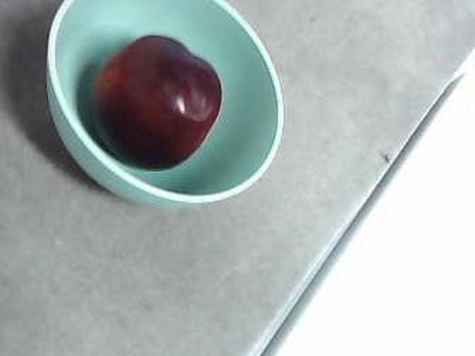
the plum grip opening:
61 millimeters.
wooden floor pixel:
Not in frame.
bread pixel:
Not found.
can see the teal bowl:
Yep.
